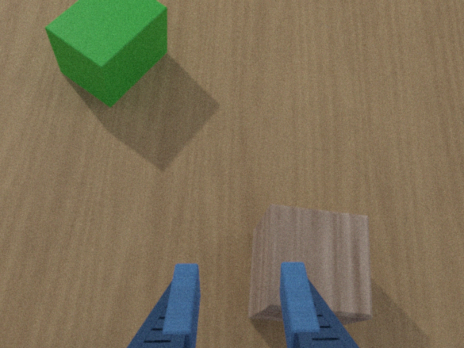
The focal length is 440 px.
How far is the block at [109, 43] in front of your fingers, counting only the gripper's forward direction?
The gripper's remaining advance to be level with the block at [109, 43] is 81 mm.
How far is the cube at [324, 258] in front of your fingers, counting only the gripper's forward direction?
The gripper's remaining advance to be level with the cube at [324, 258] is 16 mm.
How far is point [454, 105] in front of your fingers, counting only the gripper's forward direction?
The gripper's remaining advance to be level with point [454, 105] is 123 mm.
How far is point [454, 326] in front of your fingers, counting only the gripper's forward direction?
The gripper's remaining advance to be level with point [454, 326] is 33 mm.
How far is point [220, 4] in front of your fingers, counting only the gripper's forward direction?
The gripper's remaining advance to be level with point [220, 4] is 152 mm.
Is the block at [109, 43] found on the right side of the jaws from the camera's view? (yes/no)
no
